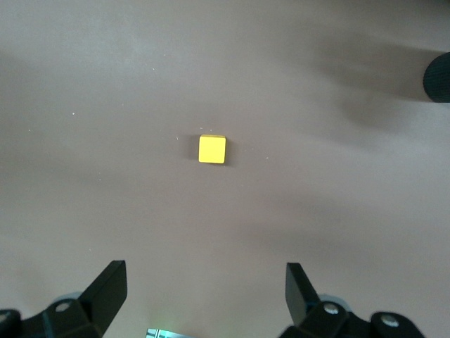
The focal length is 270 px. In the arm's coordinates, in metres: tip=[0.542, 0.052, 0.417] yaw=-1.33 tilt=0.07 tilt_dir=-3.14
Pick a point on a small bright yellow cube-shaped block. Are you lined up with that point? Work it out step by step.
Small bright yellow cube-shaped block: pixel (211, 146)
Going straight down, the gripper lands at: (222, 162)
Gap right in the picture ≈ -0.019 m
Gap up in the picture ≈ 0.040 m
Picture right, in the arm's axes = (cos(yaw), sin(yaw)) = (cos(-1.33), sin(-1.33)) = (0.238, -0.971)
Picture up, in the arm's axes = (-sin(yaw), cos(yaw)) = (0.971, 0.238)
Move = gap right × picture right + gap up × picture up = -0.019 × (0.238, -0.971) + 0.040 × (0.971, 0.238) = (0.034, 0.028) m
Target = tip + move = (0.542, 0.052) + (0.034, 0.028) = (0.576, 0.080) m
Length of the move = √(0.034² + 0.028²) = 0.044 m
Lined up (within 0.02 m)? 0.044 ≥ 0.02, so no
